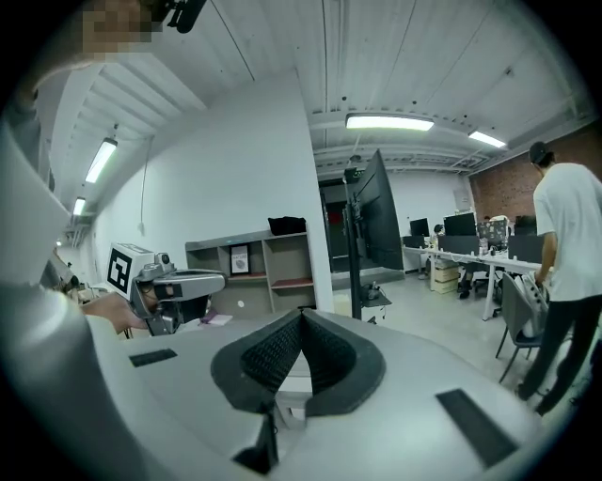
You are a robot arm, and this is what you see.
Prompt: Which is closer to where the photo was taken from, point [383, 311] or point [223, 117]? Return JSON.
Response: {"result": "point [223, 117]"}

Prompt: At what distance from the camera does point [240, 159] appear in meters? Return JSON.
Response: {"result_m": 0.94}

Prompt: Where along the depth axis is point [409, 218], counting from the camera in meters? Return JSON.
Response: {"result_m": 3.12}

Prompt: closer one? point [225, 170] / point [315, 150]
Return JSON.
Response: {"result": "point [225, 170]"}

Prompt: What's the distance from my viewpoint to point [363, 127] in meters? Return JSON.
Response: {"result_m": 1.34}

